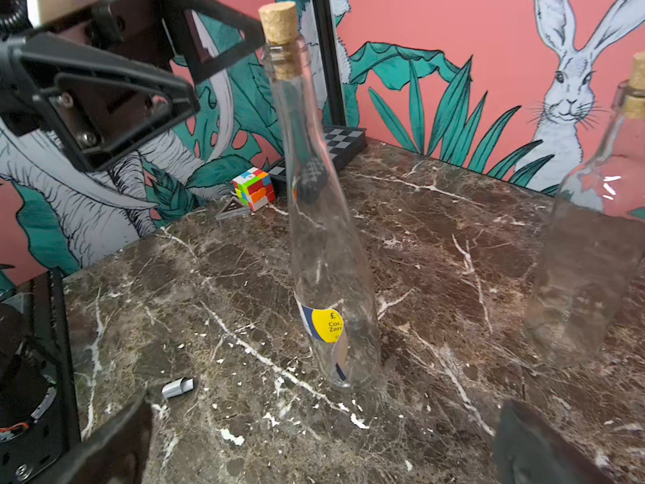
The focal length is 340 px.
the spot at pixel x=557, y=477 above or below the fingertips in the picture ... Below
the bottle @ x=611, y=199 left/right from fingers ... Right 20.5 centimeters
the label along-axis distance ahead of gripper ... 15.4 centimeters
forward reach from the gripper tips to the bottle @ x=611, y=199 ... 16.0 centimeters
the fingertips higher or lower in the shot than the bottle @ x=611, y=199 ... Lower
